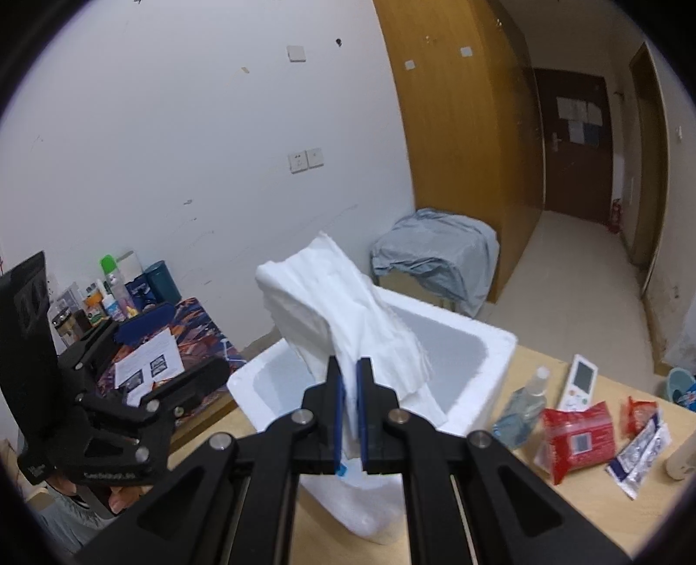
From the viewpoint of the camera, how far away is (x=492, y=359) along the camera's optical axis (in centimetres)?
16.9

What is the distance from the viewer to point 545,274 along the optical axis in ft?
5.544

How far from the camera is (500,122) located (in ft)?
3.318

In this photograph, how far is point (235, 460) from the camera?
0.064m

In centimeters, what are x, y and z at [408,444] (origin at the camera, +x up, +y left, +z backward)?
(-4.3, -1.7, -6.7)

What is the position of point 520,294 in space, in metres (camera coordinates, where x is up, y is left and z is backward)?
(0.013, -1.193, -1.575)

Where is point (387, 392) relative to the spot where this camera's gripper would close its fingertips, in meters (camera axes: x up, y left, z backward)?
(0.001, -0.013, 0.035)

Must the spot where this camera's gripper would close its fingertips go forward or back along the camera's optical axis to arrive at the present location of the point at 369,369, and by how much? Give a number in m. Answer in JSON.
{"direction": "back", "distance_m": 0.024}

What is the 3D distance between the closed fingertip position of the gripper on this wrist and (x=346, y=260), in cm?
6.8

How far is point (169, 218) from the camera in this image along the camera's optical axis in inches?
28.49

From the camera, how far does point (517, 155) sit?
4.407ft

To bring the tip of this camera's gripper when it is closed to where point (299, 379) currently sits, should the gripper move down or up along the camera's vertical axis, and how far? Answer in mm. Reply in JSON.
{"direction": "down", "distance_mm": 43}

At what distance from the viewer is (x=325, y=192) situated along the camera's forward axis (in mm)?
1142

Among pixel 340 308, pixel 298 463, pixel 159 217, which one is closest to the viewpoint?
pixel 298 463

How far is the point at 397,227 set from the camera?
152.6 cm

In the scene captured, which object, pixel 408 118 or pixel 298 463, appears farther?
pixel 408 118

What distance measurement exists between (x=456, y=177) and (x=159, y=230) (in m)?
1.462

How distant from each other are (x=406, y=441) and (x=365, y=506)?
74 millimetres

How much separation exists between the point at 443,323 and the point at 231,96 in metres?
1.041

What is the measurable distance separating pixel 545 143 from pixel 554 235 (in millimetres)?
1393

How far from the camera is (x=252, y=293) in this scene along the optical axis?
1037 mm

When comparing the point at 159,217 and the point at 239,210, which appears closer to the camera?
the point at 159,217

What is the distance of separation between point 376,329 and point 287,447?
81mm

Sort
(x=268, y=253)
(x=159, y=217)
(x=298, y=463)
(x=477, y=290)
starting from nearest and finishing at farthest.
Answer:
1. (x=298, y=463)
2. (x=159, y=217)
3. (x=268, y=253)
4. (x=477, y=290)

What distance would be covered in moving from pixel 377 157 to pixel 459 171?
46.6 centimetres

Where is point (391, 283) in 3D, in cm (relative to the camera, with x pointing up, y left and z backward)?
(6.7, -22.8, -140.8)

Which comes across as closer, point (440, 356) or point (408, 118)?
point (440, 356)
